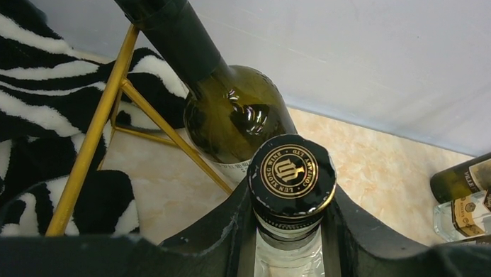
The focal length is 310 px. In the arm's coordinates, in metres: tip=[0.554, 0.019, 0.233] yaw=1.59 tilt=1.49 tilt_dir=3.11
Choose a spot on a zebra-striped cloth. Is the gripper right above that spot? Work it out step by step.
Zebra-striped cloth: at (44, 84)
Going straight down, the gripper lands at: (175, 267)
Gap right in the picture ~ -0.151 m
Gap up in the picture ~ 0.118 m
Picture right, in the arm's axes = (cos(yaw), sin(yaw)) = (cos(1.59), sin(1.59)) = (-0.019, 1.000)
Picture up, in the arm's axes = (-sin(yaw), cos(yaw)) = (-1.000, -0.019)
Move = gap right * picture right + gap up * picture up = -0.151 * (-0.019, 1.000) + 0.118 * (-1.000, -0.019) = (-0.115, -0.153) m
Goal = tip + move = (0.554, 0.019) + (-0.115, -0.153) = (0.439, -0.134) m
Length of the move = sqrt((-0.115)**2 + (-0.153)**2) = 0.191 m
Lined up (within 0.02 m)? 0.191 >= 0.02, so no
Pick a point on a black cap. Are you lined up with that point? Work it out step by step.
Black cap: at (290, 168)
Going straight down, the gripper lands at: (175, 267)
Gap right in the picture ~ -0.022 m, ignoring height (the point only appears right of the landing spot because of the viewpoint)
Gap up in the picture ~ -0.016 m, ignoring height (the point only appears above the landing spot because of the viewpoint)
Picture right, in the arm's axes = (cos(yaw), sin(yaw)) = (cos(1.59), sin(1.59)) = (-0.019, 1.000)
Picture up, in the arm's axes = (-sin(yaw), cos(yaw)) = (-1.000, -0.019)
Move = gap right * picture right + gap up * picture up = -0.022 * (-0.019, 1.000) + (-0.016) * (-1.000, -0.019) = (0.016, -0.022) m
Goal = tip + move = (0.554, 0.019) + (0.016, -0.022) = (0.570, -0.003) m
Length of the move = sqrt(0.016**2 + (-0.022)**2) = 0.027 m
Lined up (within 0.02 m)? 0.027 >= 0.02, so no
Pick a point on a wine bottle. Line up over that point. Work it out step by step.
Wine bottle: at (236, 114)
Going straight down, the gripper lands at: (175, 267)
Gap right in the picture ~ -0.020 m, ignoring height (the point only appears right of the landing spot because of the viewpoint)
Gap up in the picture ~ 0.059 m
Picture right, in the arm's axes = (cos(yaw), sin(yaw)) = (cos(1.59), sin(1.59)) = (-0.019, 1.000)
Picture up, in the arm's axes = (-sin(yaw), cos(yaw)) = (-1.000, -0.019)
Move = gap right * picture right + gap up * picture up = -0.020 * (-0.019, 1.000) + 0.059 * (-1.000, -0.019) = (-0.059, -0.021) m
Goal = tip + move = (0.554, 0.019) + (-0.059, -0.021) = (0.495, -0.002) m
Length of the move = sqrt((-0.059)**2 + (-0.021)**2) = 0.063 m
Lined up to begin with (within 0.02 m)? 0.063 >= 0.02, so no
